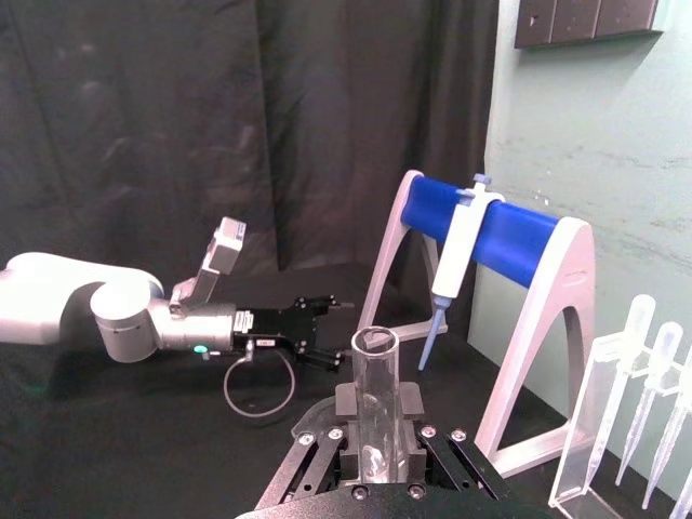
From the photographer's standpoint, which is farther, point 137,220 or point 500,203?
point 137,220

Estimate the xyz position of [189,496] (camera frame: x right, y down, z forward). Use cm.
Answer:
(-15.4, 23.5, 41.9)

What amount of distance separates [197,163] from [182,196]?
2.78 inches

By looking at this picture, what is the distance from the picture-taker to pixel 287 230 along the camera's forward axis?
3.122 ft

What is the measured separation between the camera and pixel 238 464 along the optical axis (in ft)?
1.501

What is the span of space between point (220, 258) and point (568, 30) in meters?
0.715

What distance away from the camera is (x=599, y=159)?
747 millimetres

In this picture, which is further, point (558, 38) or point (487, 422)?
point (558, 38)

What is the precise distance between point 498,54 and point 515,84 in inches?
3.25

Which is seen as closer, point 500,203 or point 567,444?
point 567,444

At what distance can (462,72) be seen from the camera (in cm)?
89.5

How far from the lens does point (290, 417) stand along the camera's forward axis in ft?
1.716

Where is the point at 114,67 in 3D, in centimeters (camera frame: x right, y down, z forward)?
(-39.1, -32.7, 71.4)

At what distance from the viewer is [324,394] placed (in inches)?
22.27

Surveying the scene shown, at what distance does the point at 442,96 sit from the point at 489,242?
1.864 ft

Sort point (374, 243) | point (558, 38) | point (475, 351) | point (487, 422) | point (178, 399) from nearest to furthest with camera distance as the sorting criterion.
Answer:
point (487, 422) → point (178, 399) → point (475, 351) → point (558, 38) → point (374, 243)

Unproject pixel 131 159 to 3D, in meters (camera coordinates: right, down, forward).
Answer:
(-0.391, -0.185, 0.774)

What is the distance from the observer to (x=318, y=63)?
0.842 m

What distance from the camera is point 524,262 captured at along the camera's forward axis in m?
0.409

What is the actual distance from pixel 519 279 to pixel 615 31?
0.515 m

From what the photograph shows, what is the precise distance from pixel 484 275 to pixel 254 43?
0.741m

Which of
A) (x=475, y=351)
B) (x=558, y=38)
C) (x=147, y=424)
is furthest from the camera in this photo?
(x=558, y=38)

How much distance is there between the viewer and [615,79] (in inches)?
27.61
